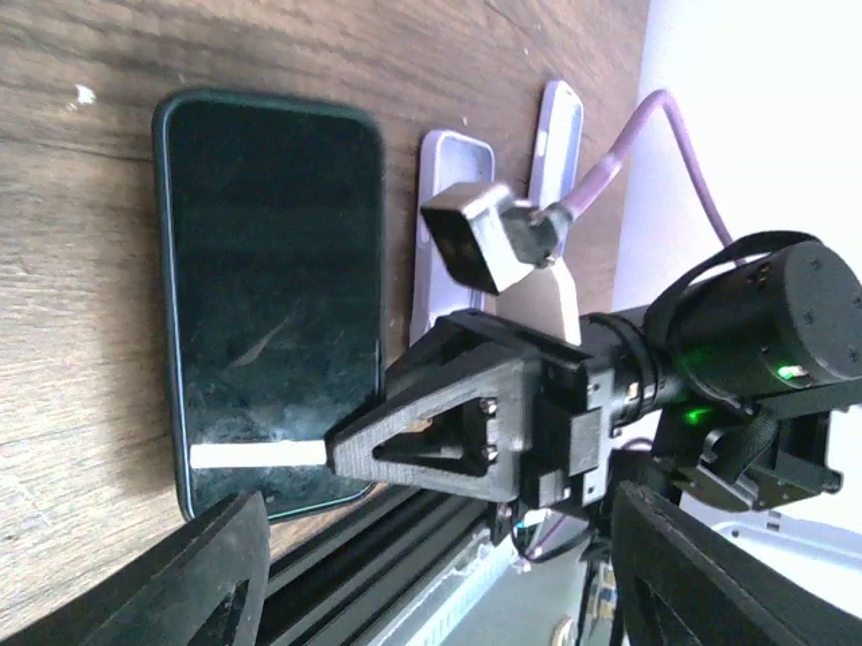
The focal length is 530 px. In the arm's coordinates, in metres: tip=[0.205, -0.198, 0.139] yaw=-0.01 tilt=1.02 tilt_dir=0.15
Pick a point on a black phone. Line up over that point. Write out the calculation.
Black phone: at (271, 181)
Where the gripper would land: (74, 374)
Gap right in the image ~ 0.058 m
Gap up in the image ~ 0.058 m
Image right, in the arm's axes = (cos(yaw), sin(yaw)) = (cos(-0.01), sin(-0.01)) = (1.000, -0.010)
Image up, in the arm's axes = (-sin(yaw), cos(yaw)) = (0.010, 1.000)
Move = gap right * image right + gap up * image up = 0.058 * (1.000, -0.010) + 0.058 * (0.010, 1.000) = (0.059, 0.057) m
Goal = tip + move = (0.205, -0.198) + (0.059, 0.057) = (0.264, -0.141) m
Distance to move = sqrt(0.059**2 + 0.057**2) = 0.082 m
Lined up to begin with (within 0.02 m)? 0.082 >= 0.02, so no
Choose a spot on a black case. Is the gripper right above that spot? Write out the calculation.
Black case: at (256, 100)
Where the gripper would land: (74, 374)
Gap right in the image ~ 0.059 m
Gap up in the image ~ 0.083 m
Image right, in the arm's axes = (cos(yaw), sin(yaw)) = (cos(-0.01), sin(-0.01)) = (1.000, -0.010)
Image up, in the arm's axes = (-sin(yaw), cos(yaw)) = (0.010, 1.000)
Move = gap right * image right + gap up * image up = 0.059 * (1.000, -0.010) + 0.083 * (0.010, 1.000) = (0.060, 0.082) m
Goal = tip + move = (0.205, -0.198) + (0.060, 0.082) = (0.265, -0.116) m
Distance to move = sqrt(0.060**2 + 0.082**2) = 0.102 m
Lined up (within 0.02 m)? 0.102 >= 0.02, so no
